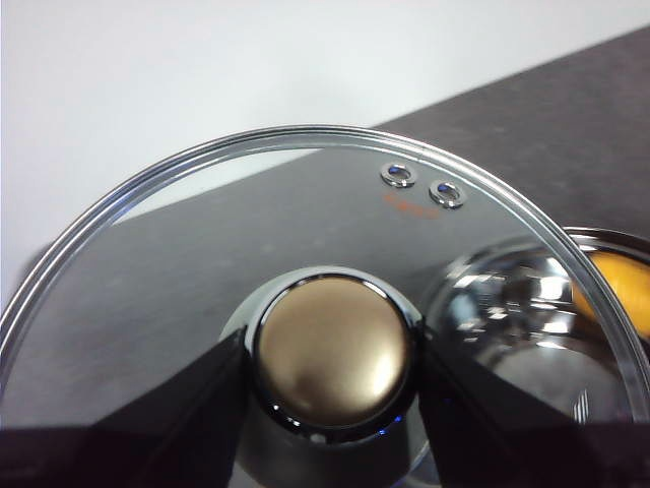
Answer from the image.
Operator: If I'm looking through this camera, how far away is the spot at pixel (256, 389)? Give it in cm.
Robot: 10.7 cm
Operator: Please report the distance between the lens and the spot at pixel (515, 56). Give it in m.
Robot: 0.783 m
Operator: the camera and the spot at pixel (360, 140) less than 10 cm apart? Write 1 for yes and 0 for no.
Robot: 0
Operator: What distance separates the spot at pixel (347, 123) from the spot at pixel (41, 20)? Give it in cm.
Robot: 46.1 cm
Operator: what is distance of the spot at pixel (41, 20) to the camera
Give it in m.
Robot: 0.605 m
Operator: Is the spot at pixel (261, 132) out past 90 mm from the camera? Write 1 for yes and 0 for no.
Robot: 1
